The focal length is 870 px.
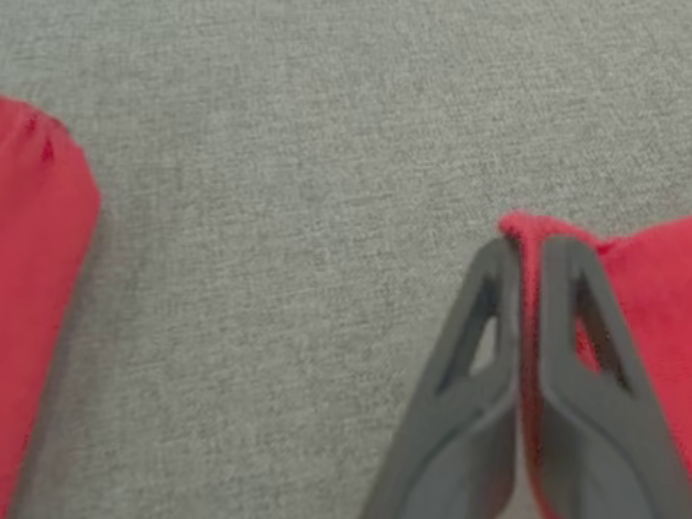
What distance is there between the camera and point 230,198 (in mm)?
191

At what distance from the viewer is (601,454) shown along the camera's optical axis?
70 millimetres

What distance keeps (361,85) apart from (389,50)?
15 millimetres

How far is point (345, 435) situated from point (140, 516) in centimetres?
3.5

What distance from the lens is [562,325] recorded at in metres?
0.08

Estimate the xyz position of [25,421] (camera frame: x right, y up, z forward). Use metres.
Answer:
(-0.050, -0.025, 0.151)

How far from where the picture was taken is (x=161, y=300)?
17.7cm

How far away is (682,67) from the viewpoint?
0.671ft

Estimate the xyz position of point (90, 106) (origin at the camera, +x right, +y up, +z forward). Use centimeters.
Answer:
(-5.8, 3.6, 21.2)

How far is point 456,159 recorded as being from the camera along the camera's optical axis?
19.1 cm

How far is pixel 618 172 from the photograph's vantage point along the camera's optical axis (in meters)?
0.18

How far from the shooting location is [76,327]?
0.18 m

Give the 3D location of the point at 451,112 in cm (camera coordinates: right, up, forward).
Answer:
(2.4, 3.5, 20.1)

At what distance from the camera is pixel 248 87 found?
21.1 centimetres
